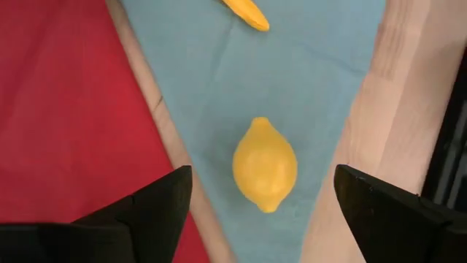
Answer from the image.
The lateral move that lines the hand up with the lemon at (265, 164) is 0.3 in right.
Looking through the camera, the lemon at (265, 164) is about 5.9 in away.
